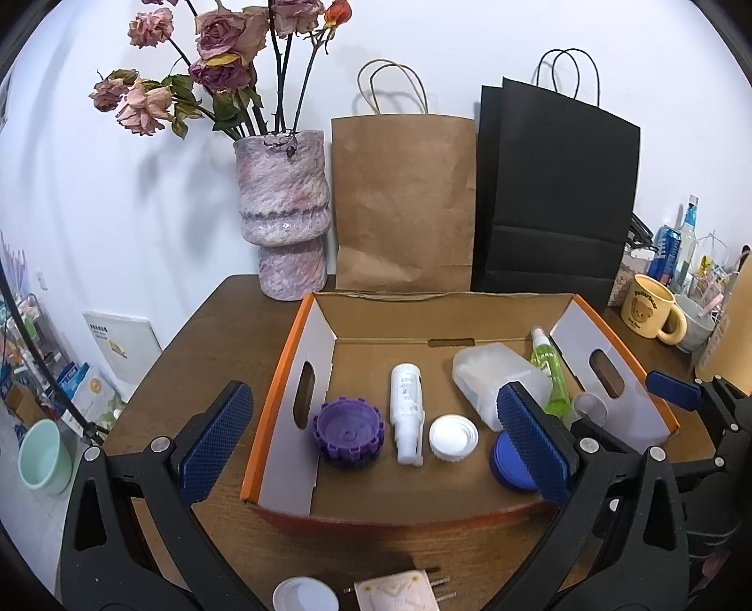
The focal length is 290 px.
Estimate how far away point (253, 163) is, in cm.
30.2
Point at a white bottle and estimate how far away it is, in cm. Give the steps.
Location: (406, 404)
Edges: (389, 414), (425, 414)
Size in pixels = 425 - 389 = 36 px
Physical size: about 2.9 cm
Distance = focal length * physical size / size in pixels = 290 * 2.9 / 36 = 23.4 cm
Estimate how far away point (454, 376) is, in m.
0.264
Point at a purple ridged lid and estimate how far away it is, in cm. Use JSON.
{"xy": [348, 430], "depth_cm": 19.9}
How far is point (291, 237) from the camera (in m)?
0.351
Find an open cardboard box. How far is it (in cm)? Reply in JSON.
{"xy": [301, 338], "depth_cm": 24.6}
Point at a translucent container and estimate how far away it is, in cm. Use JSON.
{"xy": [493, 376], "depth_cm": 21.8}
